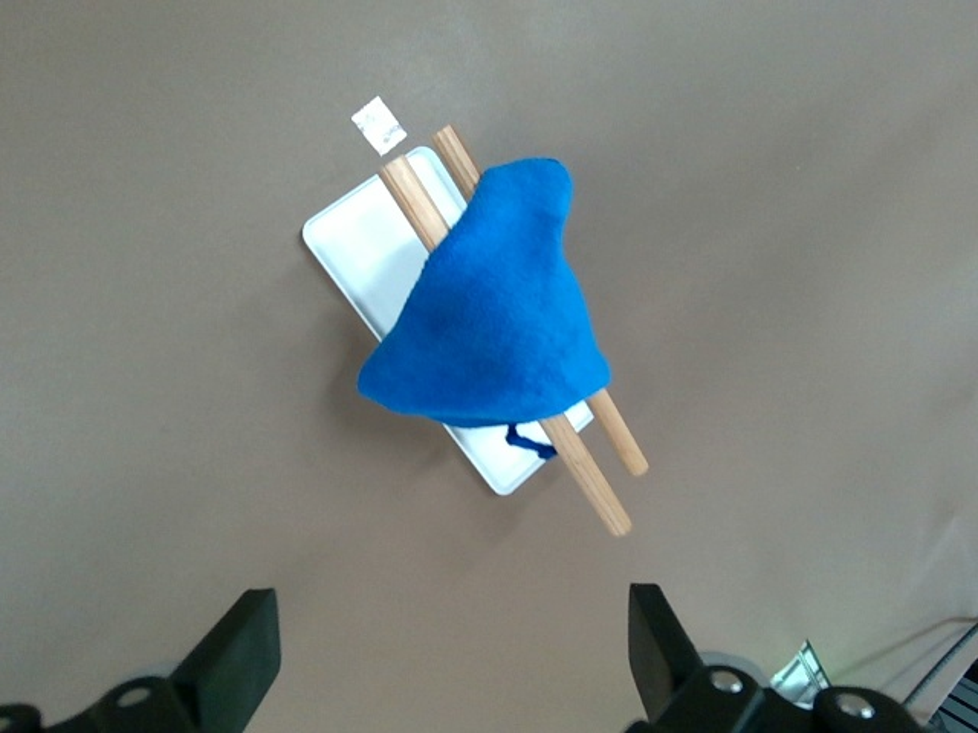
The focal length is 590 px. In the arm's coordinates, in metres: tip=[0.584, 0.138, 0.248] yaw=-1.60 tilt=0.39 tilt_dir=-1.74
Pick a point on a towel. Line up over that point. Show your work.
Towel: at (491, 344)
Spot straight below the gripper: (334, 420)
Error right in the picture ≈ 0.059 m
Error up in the picture ≈ 0.059 m
Picture right, in the arm's axes = (cos(yaw), sin(yaw)) = (cos(-1.60), sin(-1.60)) = (-0.029, -1.000)
Picture up, in the arm's axes = (-sin(yaw), cos(yaw)) = (1.000, -0.029)
Move = error right × picture right + error up × picture up = 0.059 × (-0.029, -1.000) + 0.059 × (1.000, -0.029) = (0.057, -0.061) m
Goal = tip + move = (0.584, 0.138) + (0.057, -0.061) = (0.641, 0.077) m
Length of the move = √(0.057² + (-0.061)²) = 0.083 m
Lined up before moving (within 0.02 m)? 0.083 ≥ 0.02, so no
